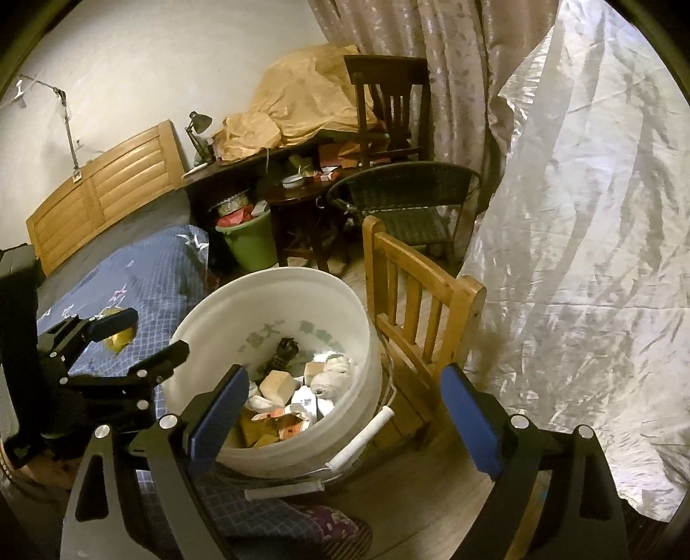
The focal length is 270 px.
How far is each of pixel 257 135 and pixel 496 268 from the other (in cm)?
138.7

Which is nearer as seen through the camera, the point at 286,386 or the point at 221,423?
the point at 221,423

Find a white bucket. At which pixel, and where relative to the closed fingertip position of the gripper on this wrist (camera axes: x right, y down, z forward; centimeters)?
[207, 328], offset (-19.2, 1.2, 20.2)

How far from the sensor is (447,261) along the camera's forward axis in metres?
1.20

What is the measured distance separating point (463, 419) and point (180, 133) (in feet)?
6.93

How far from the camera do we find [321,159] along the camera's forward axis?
4.101ft

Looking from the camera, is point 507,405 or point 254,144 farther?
point 254,144

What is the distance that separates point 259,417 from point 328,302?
0.633 ft

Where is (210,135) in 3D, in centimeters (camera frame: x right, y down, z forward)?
(-94.6, -110.9, 144.4)

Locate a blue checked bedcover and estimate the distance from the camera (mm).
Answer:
(147, 276), 496 mm

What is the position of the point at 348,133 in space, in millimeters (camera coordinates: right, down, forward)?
(18, -747, 1073)

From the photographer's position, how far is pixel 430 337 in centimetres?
40.0

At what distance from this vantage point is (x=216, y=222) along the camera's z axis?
123.1cm

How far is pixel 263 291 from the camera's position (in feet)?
1.20

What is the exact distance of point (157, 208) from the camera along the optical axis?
1.19 meters

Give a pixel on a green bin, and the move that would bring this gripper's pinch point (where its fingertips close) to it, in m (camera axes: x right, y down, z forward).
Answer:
(252, 244), offset (-0.470, -0.289, 1.152)

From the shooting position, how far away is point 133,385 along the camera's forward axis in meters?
0.11

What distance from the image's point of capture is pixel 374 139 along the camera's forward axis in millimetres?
1036

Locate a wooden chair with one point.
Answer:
(423, 310)

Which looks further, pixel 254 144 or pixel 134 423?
pixel 254 144

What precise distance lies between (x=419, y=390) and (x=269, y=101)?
170.0cm
